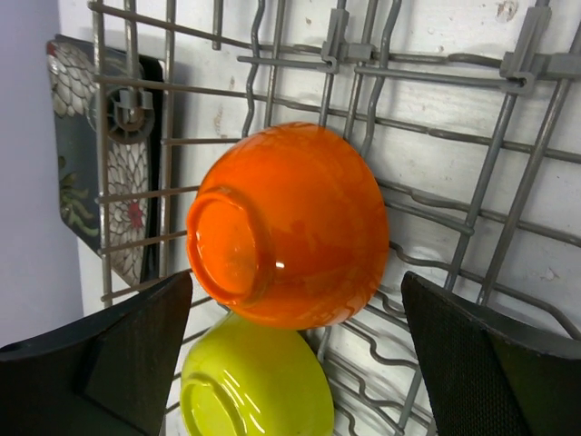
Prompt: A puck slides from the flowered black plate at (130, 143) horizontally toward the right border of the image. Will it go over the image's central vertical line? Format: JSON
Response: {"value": "yes"}

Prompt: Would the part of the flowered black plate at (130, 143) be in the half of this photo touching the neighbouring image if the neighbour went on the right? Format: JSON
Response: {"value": "no"}

